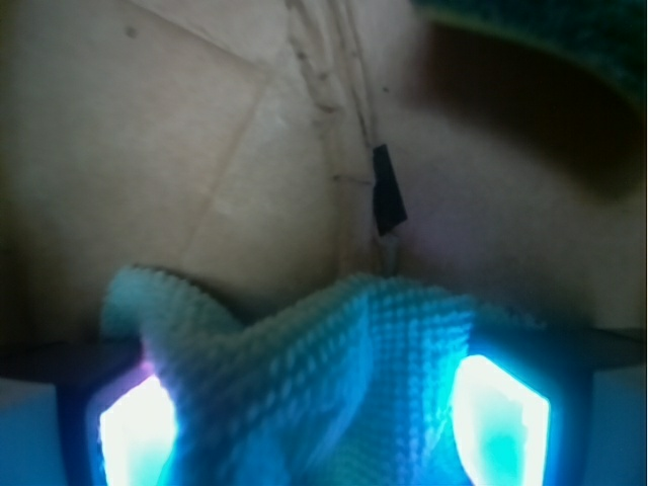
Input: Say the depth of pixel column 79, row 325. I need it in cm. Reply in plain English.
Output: Pixel column 79, row 325 is at a depth of 8 cm.
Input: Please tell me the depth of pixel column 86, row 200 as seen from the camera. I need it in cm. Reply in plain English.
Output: Pixel column 86, row 200 has a depth from the camera of 7 cm.
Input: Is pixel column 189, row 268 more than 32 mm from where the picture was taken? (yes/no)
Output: Yes
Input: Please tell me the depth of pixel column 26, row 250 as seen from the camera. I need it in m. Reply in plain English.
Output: Measured from the camera, pixel column 26, row 250 is 0.07 m away.
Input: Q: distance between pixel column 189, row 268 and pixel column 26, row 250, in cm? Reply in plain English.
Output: The straight-line distance between pixel column 189, row 268 and pixel column 26, row 250 is 4 cm.
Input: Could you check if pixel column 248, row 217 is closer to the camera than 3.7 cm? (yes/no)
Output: No
